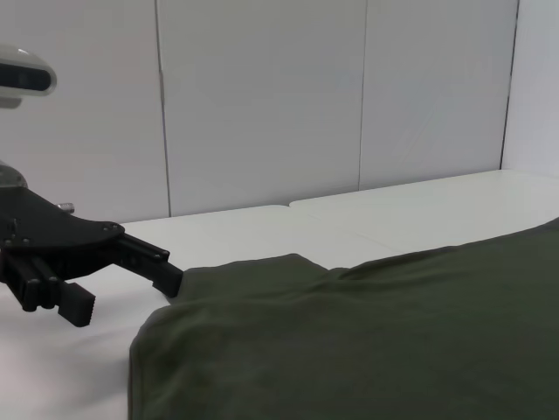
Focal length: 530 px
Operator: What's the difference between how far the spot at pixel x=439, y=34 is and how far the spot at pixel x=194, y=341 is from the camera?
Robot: 24.2 inches
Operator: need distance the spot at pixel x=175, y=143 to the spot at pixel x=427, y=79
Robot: 21.3 inches
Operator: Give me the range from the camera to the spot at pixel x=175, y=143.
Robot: 33.7 inches
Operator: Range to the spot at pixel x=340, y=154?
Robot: 40.3 inches
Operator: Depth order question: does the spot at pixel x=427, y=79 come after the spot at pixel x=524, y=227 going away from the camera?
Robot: yes
